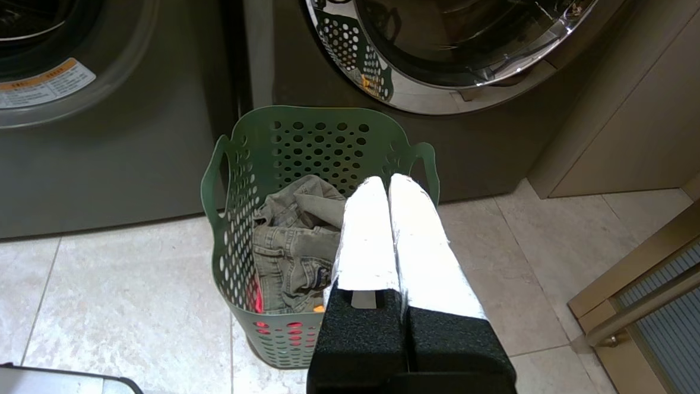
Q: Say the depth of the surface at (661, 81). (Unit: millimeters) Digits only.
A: 706
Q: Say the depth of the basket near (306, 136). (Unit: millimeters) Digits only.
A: 689
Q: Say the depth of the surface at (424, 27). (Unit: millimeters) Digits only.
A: 574
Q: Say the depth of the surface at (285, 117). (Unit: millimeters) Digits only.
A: 656
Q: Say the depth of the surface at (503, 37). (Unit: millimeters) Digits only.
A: 622
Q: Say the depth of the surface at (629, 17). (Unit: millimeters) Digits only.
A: 619
